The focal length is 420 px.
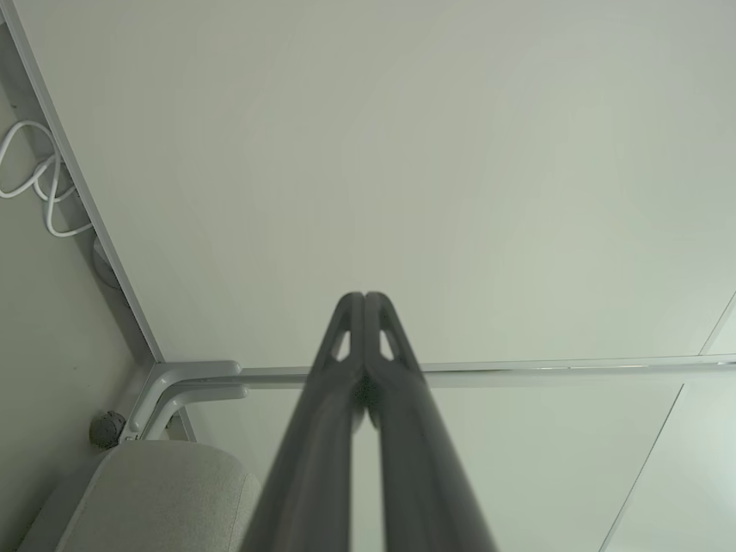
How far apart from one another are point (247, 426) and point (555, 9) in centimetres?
104.3

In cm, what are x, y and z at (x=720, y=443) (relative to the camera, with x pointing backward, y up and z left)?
(-99.4, -41.6, -87.4)

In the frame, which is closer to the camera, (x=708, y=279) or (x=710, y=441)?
(x=708, y=279)

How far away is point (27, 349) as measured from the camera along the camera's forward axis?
0.650 metres

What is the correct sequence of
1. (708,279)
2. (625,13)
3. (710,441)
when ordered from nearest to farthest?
1. (625,13)
2. (708,279)
3. (710,441)

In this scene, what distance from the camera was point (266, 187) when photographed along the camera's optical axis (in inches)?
27.02

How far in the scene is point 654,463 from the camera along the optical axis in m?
1.041

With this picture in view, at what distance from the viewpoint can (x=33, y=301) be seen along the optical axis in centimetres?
66.7

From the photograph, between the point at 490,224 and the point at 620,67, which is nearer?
the point at 620,67

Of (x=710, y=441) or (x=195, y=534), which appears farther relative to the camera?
(x=710, y=441)

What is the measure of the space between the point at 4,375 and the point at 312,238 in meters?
0.503

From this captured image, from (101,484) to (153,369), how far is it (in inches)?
13.15

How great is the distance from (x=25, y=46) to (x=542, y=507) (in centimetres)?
151.0

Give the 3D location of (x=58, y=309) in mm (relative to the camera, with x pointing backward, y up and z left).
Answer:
(-719, -58, 532)

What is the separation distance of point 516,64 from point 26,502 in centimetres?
97.7

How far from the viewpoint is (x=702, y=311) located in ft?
2.680

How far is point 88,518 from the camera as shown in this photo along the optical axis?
0.564 metres

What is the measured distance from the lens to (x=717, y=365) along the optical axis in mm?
853

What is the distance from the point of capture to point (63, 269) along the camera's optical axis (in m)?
0.735

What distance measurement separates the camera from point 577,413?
0.945 m

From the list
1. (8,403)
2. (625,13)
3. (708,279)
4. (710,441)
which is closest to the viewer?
(625,13)

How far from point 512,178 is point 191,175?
517 millimetres

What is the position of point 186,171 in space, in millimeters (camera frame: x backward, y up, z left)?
(-672, 168, 290)
